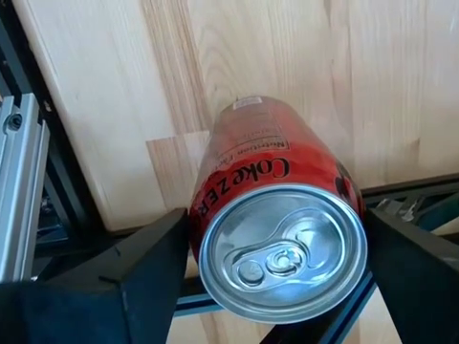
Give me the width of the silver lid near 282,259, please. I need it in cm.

5.3

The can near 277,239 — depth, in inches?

3.9

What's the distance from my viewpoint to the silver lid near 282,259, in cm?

10.0

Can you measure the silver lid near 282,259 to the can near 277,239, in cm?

0.8

